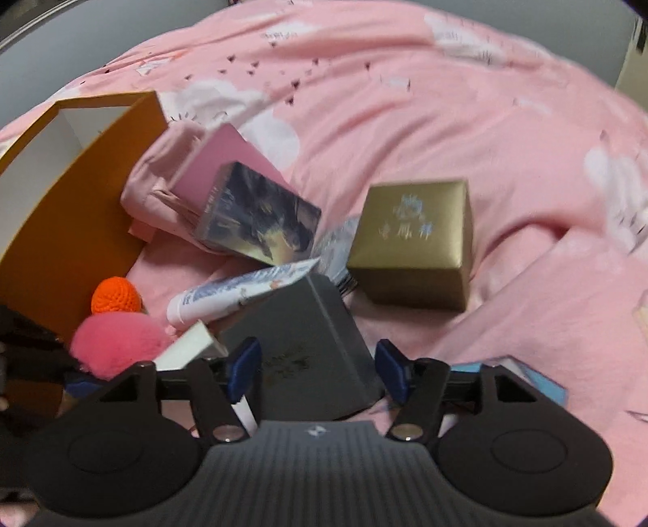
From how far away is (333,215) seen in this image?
0.798 feet

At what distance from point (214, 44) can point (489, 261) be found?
66.7 cm

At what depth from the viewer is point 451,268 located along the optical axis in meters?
0.128

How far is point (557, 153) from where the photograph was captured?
173 mm

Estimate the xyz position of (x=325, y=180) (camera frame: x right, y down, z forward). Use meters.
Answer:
(0.005, -0.081, 0.257)

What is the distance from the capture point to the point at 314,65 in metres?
0.385

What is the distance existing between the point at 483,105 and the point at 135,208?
1.072ft

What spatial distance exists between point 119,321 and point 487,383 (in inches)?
8.34

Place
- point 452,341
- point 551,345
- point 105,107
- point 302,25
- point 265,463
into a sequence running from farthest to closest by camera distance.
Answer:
point 302,25 > point 105,107 > point 452,341 > point 551,345 > point 265,463

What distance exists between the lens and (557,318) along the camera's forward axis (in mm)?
97

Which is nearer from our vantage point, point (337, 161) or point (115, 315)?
point (115, 315)

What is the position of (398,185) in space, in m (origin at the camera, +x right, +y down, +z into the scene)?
(0.045, -0.050, 0.164)

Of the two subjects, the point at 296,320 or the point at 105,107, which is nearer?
the point at 296,320

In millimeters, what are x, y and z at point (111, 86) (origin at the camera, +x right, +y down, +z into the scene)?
(-398, -358, 397)

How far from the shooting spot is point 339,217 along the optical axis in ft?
0.799

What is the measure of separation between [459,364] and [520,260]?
69 mm

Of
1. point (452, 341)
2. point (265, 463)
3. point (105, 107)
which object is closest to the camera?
point (265, 463)

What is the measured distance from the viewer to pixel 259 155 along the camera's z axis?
0.235 meters

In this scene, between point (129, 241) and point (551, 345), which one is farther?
point (129, 241)

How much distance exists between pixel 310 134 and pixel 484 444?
1.036 ft

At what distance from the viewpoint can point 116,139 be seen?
178 millimetres

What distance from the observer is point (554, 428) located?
4.7 cm

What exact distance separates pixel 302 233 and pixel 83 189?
0.177 meters
